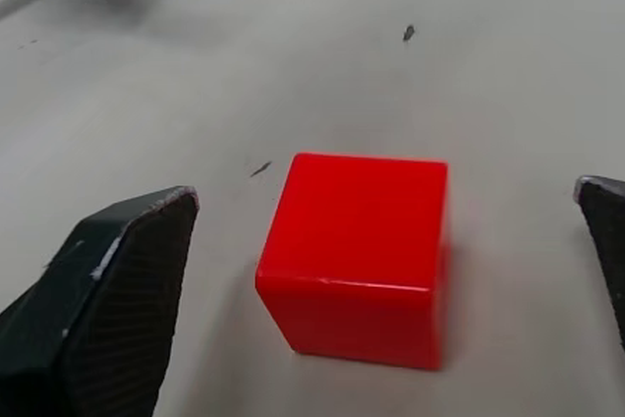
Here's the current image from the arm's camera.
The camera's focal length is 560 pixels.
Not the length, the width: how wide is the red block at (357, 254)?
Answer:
30 mm.
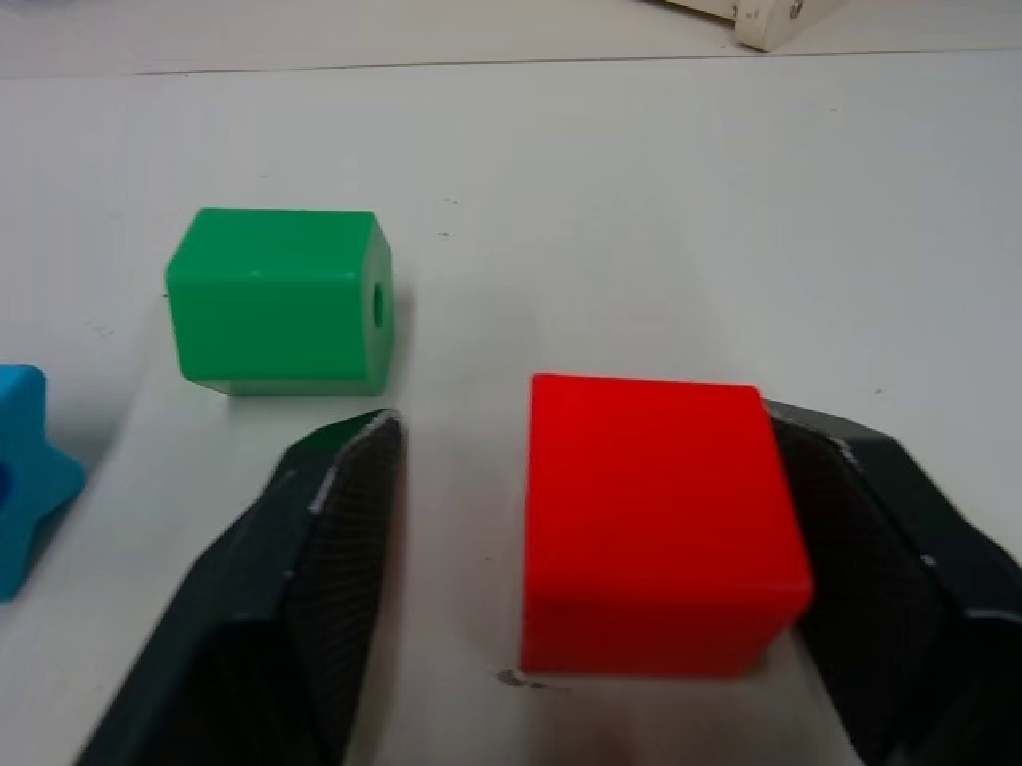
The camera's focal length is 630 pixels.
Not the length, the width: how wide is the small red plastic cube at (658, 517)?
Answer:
31 mm.
